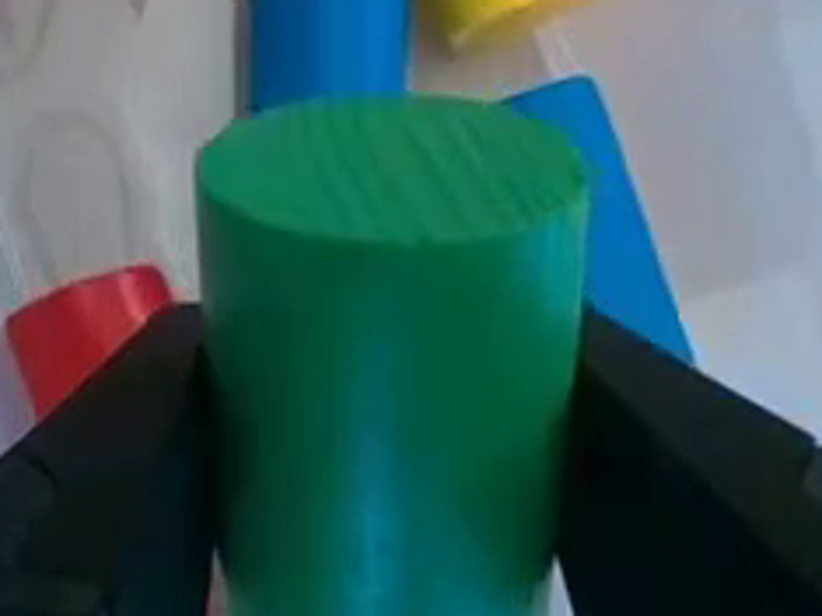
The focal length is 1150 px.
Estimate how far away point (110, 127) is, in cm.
22.7
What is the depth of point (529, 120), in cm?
9.2
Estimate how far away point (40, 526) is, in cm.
6.6
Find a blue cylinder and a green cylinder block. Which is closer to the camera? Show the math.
Blue cylinder: at (334, 19), depth ≈ 20.4 cm
Green cylinder block: at (386, 204), depth ≈ 8.0 cm
Compare the depths: 8.0 < 20.4
Closer: green cylinder block
